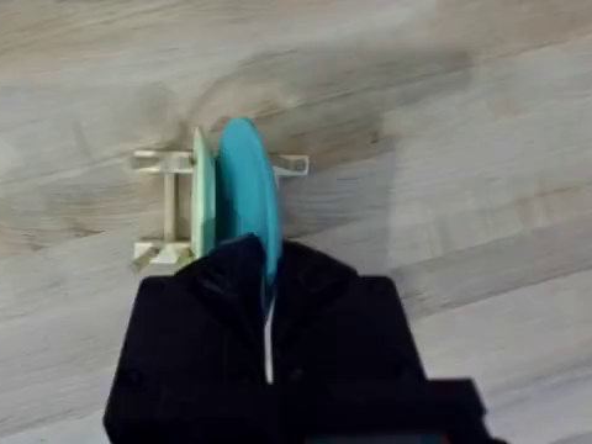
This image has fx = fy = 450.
Estimate how far from the lens point (297, 218) is. Measure in millimetres. Return JSON. Answer: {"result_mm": 352}
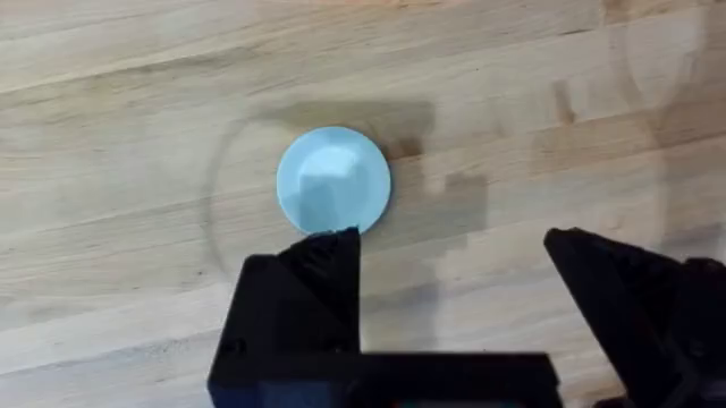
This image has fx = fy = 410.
Estimate how far from the lens point (376, 288) is. Measure in millimetres. Return JSON. Answer: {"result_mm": 443}
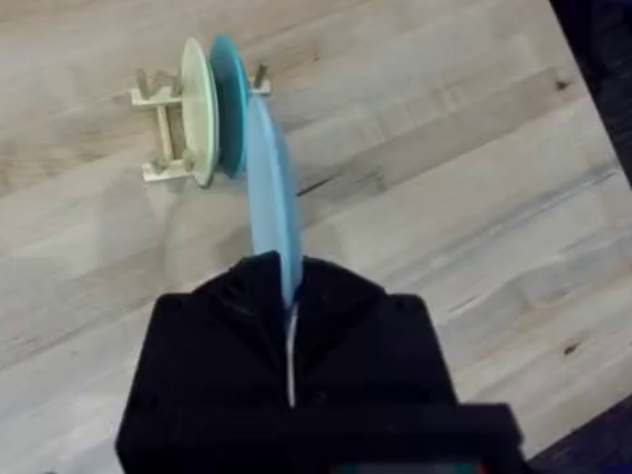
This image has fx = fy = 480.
Estimate how far from the lens point (13, 149) is. Measure in millimetres. Return JSON. Answer: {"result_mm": 405}
